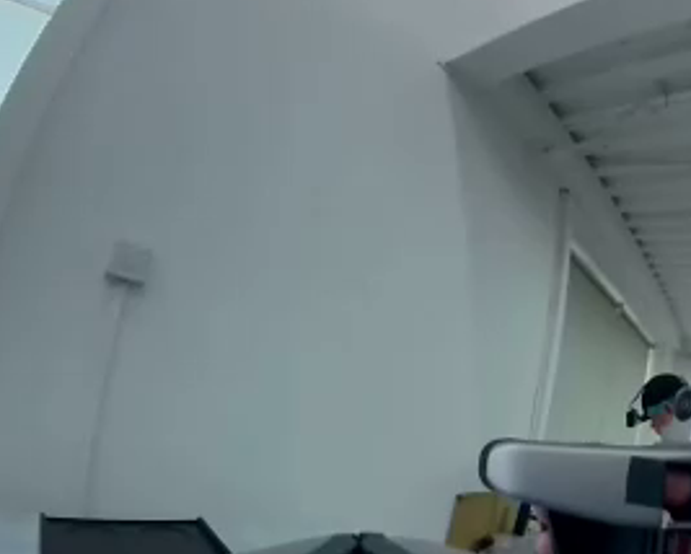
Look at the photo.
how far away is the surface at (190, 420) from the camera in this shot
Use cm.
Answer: Estimated at 83.2 centimetres.
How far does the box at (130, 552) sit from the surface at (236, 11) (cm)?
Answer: Approximately 125.5 centimetres.
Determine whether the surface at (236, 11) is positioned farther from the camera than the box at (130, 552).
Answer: Yes.
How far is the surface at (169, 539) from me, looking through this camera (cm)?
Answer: Close to 45.2 centimetres.
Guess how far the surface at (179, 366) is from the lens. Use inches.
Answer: 32.9 inches or so.
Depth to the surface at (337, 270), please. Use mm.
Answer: Roughly 1141 millimetres from the viewpoint.
